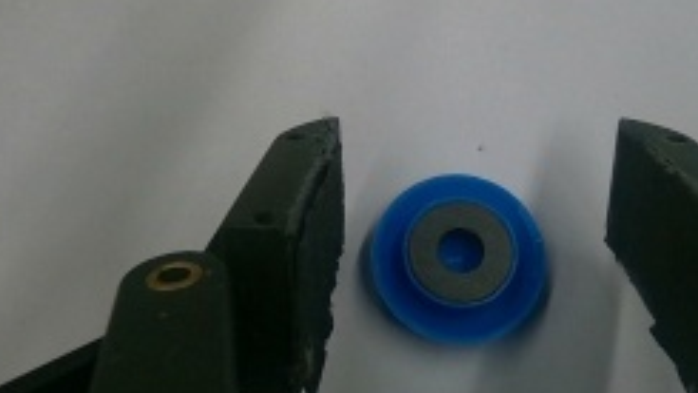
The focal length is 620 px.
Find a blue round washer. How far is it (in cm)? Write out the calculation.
Pixel: (471, 320)
Edge pixels: (396, 198), (519, 321)
Span in pixels = √((519 - 396)² + (321 - 198)²) = 174 px
True span ≈ 3.0 cm
Depth = focal length × true span / span in pixels = 620 × 3.0 / 174 = 10.7 cm
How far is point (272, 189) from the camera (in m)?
0.074
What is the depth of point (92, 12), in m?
0.139
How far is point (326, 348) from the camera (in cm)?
10.6
